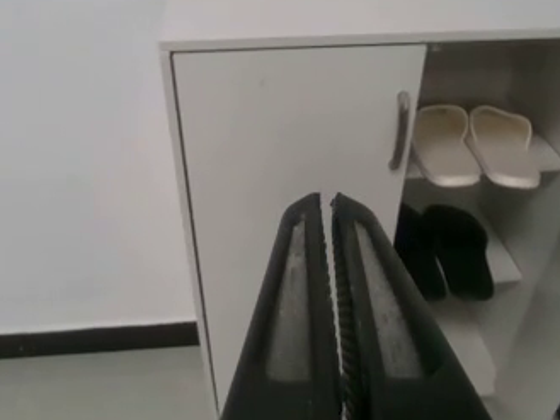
> Is point [140, 255] more distant from the camera than 20 inches? Return a boolean.
True
> Is point [554, 130] more distant from the camera than 40 inches? Return a boolean.
False
> Is point [94, 198] more distant from the camera than 70 inches? Return a boolean.
False
> Is point [143, 352] more distant from the camera than 25 inches? Return a boolean.
True
> Is point [450, 313] more distant from the camera than 20 inches? Return a boolean.
True
> Is point [492, 22] more distant from the camera than 30 inches? Return a boolean.
False
> In this picture, how far from the camera is point [327, 56]?
Point [327, 56] sits about 18.9 inches away.
> Estimate the distance that separates point [94, 198] and point [143, 352].
13.8 inches
